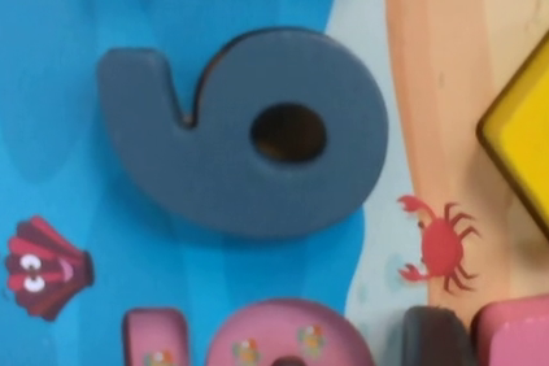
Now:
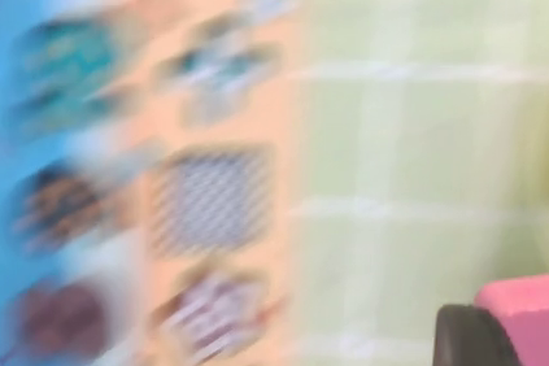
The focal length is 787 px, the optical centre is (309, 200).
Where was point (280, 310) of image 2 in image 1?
out of view
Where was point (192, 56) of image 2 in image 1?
out of view
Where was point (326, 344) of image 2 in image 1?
out of view
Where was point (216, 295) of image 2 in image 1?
out of view
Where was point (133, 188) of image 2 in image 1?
out of view
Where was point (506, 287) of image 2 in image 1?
moved
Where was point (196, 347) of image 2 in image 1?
out of view
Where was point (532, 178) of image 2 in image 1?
out of view
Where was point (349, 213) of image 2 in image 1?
out of view
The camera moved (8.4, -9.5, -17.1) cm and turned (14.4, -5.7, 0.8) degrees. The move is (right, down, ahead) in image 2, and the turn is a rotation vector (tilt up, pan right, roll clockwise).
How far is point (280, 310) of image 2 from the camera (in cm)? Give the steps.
Match in image 1: out of view, so can't triangulate
Depth by eye ~ 27.7 cm
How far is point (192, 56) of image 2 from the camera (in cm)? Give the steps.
Match in image 1: out of view, so can't triangulate
Depth by eye ~ 28.0 cm
